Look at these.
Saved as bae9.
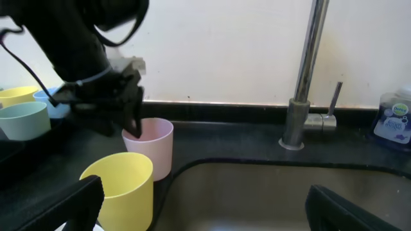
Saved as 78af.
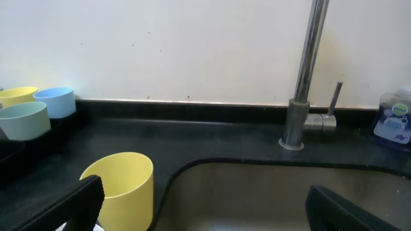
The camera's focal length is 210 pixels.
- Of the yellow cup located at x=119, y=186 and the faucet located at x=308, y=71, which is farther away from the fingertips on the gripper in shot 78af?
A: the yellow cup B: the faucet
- B
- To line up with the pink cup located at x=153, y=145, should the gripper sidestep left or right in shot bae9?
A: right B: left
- B
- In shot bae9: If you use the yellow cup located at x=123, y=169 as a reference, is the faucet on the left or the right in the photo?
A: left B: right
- B
